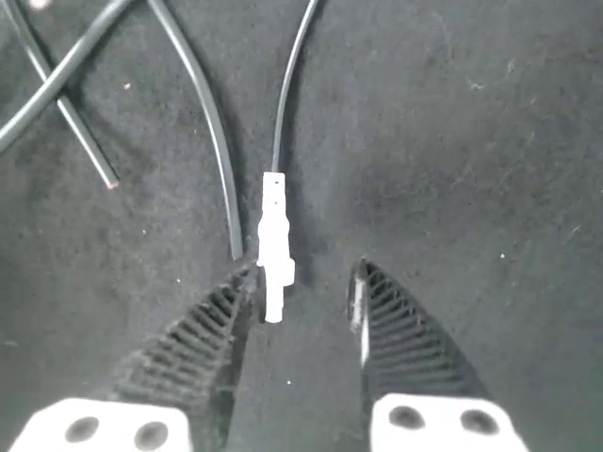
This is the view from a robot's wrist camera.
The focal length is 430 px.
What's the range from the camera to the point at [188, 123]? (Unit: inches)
6.0 in

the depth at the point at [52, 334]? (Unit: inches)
7.0 in

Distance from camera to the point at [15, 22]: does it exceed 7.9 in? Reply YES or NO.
NO

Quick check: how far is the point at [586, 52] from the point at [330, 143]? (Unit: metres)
0.091 m

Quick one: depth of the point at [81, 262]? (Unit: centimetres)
16.9 cm

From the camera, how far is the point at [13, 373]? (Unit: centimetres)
18.2 cm

